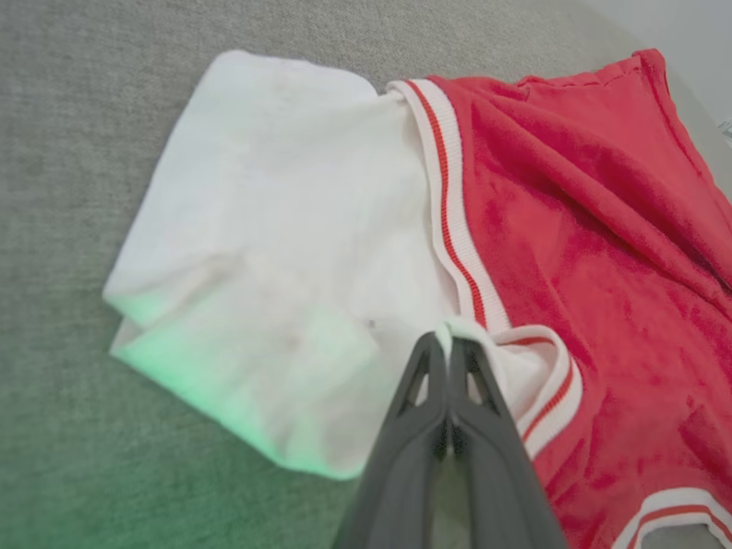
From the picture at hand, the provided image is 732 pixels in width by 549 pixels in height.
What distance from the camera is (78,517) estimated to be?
9.6 cm

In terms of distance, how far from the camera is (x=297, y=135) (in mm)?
153

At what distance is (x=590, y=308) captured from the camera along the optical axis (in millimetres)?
192

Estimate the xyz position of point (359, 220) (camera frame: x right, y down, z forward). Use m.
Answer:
(-0.002, -0.018, 0.153)

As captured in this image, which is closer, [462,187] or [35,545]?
[35,545]

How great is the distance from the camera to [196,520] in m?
0.103

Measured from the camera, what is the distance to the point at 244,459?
0.111 m

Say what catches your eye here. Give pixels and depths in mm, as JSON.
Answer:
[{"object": "garment", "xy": [605, 256], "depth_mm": 213}]

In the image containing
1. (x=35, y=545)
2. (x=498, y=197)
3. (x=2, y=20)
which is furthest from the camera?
(x=498, y=197)

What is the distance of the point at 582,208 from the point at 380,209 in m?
0.119

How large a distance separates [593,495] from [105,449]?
6.01 inches

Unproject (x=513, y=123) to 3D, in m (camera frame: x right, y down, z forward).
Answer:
(0.065, -0.068, 0.194)

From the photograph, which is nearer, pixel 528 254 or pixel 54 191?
pixel 54 191

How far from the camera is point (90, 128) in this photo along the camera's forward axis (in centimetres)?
12.7

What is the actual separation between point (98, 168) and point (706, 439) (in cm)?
24.7

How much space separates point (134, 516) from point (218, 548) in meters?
0.018

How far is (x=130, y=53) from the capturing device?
14.2cm

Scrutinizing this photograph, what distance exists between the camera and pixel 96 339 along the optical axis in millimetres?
108
